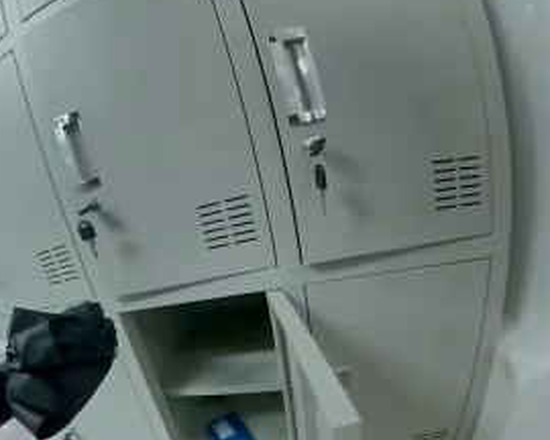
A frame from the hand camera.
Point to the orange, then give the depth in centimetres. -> This photo doesn't show any orange.
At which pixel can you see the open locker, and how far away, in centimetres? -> column 221, row 355, 64.9 centimetres
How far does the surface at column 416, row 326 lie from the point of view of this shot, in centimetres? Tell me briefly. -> 43.6 centimetres from the camera.
